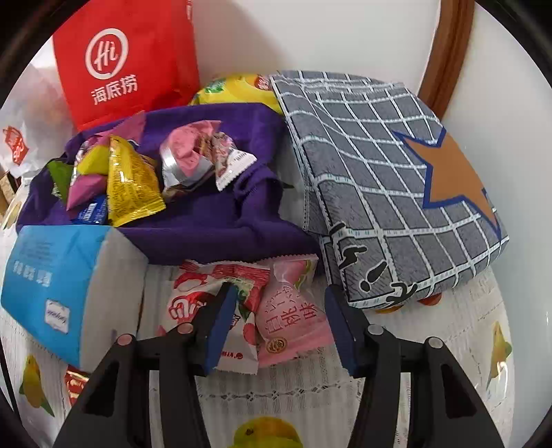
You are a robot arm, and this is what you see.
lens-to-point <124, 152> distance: 13.6 centimetres
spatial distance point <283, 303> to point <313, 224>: 6.8 centimetres
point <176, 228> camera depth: 12.3 centimetres
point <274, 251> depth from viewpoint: 13.3 centimetres
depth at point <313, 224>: 15.6 centimetres
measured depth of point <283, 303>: 10.9 centimetres
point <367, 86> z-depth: 25.5 centimetres
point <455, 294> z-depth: 14.5 centimetres
